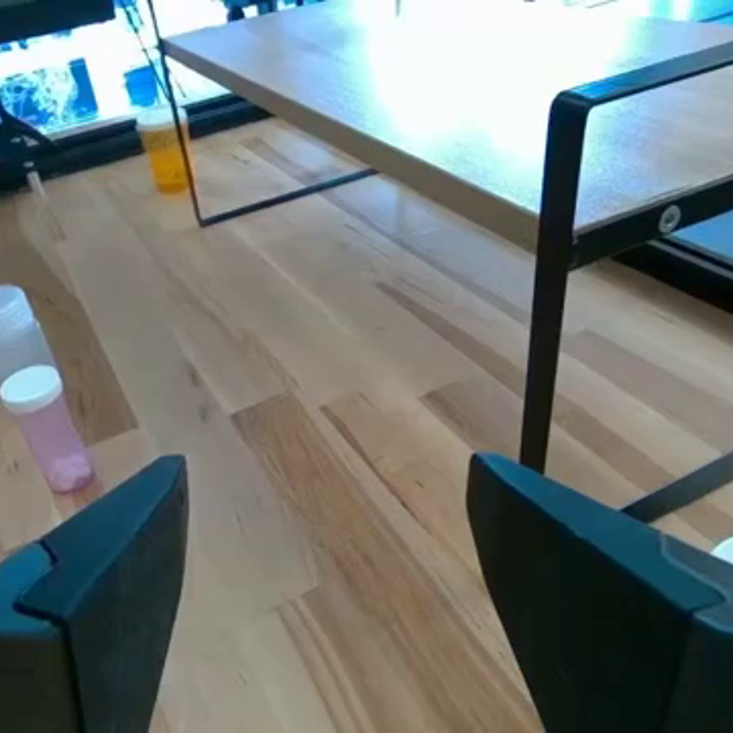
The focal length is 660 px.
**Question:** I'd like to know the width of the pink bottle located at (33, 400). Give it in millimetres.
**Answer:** I'd estimate 23 millimetres.

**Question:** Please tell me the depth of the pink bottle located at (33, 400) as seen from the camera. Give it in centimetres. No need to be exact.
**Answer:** About 29 centimetres.

